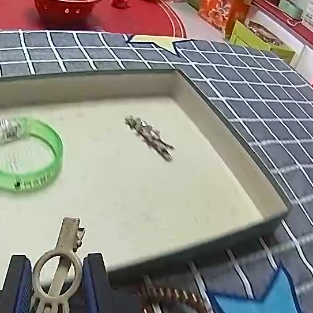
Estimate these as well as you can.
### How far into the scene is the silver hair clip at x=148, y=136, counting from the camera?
around 34.7 centimetres

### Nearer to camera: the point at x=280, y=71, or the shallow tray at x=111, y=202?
the shallow tray at x=111, y=202

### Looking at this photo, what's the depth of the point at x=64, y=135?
around 31.8 centimetres

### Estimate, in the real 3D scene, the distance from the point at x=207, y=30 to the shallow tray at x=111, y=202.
around 222.5 centimetres

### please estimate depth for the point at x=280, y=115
around 48.7 centimetres

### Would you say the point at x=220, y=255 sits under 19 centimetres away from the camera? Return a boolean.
false

